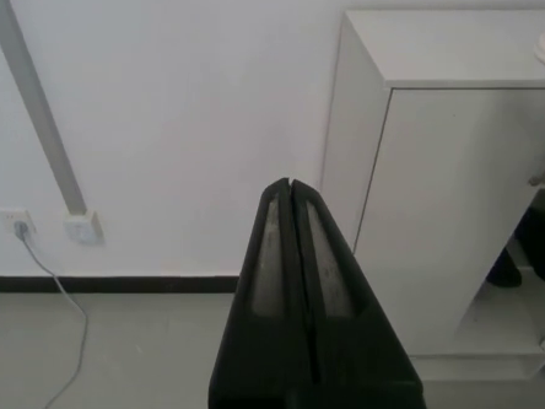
From the viewpoint of this photo, the spot at pixel column 355, row 152 is 0.66m away.
Seen from the camera, the spot at pixel column 206, row 5 lies at a depth of 0.71m.
From the look of it, the spot at pixel column 508, row 339 is 1.02m from the camera.
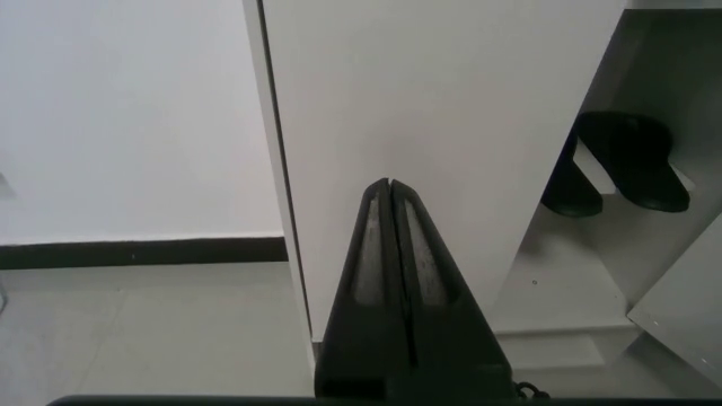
From the viewpoint of this photo, the spot at pixel column 679, row 27 is 0.51m away.
Seen from the camera, the spot at pixel column 630, row 279 lies at a depth of 0.61m.
From the look of it, the spot at pixel column 355, row 80 is 0.28m from the camera.
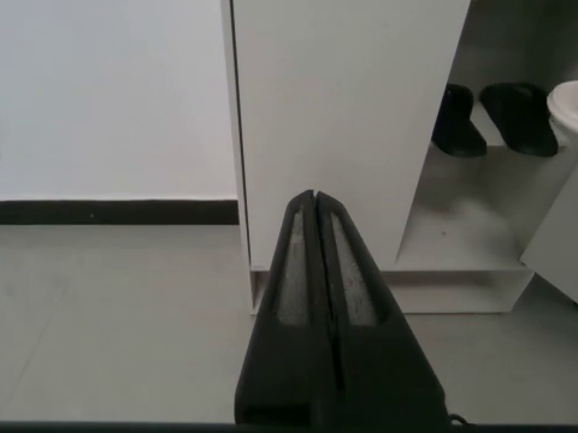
From the viewpoint of this photo, the spot at pixel column 318, row 111 is 0.52m away.
Seen from the camera, the spot at pixel column 293, row 43 lies at a depth of 0.47m.
From the look of it, the spot at pixel column 186, row 226 is 1.02m from the camera.
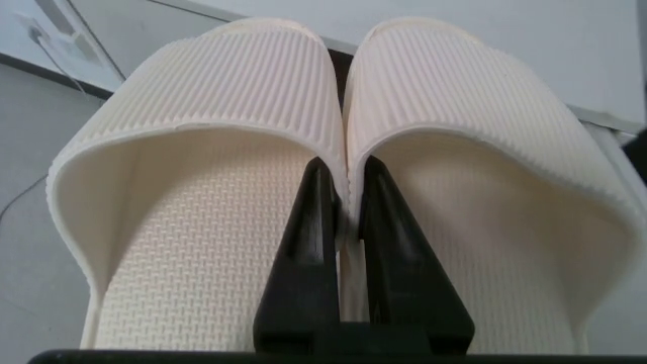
From the viewpoint of this photo, the spot at pixel column 252, row 49 is 0.15m away.
Seen from the camera, the spot at pixel column 56, row 282 lies at a depth of 1.01m.
From the look of it, the spot at pixel column 547, row 54 is 0.28m from the camera.
